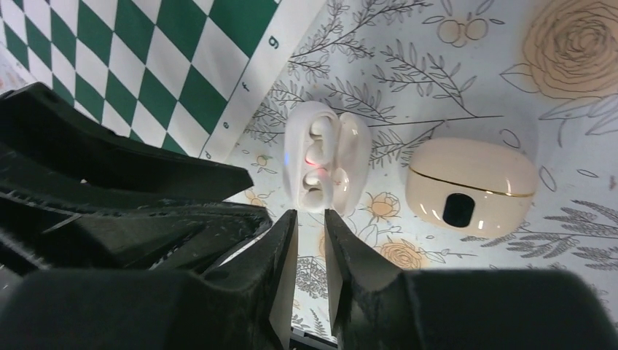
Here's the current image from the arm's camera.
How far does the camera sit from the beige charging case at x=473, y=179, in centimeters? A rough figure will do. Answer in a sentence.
The beige charging case at x=473, y=179 is at a depth of 13 cm.
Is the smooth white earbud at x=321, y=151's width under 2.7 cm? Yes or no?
yes
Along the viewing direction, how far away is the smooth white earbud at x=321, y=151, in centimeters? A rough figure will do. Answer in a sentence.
The distance between the lens and the smooth white earbud at x=321, y=151 is 16 cm.
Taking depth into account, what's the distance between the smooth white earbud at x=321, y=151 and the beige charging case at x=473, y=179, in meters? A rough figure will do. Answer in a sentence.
The beige charging case at x=473, y=179 lies at a distance from the smooth white earbud at x=321, y=151 of about 0.07 m.
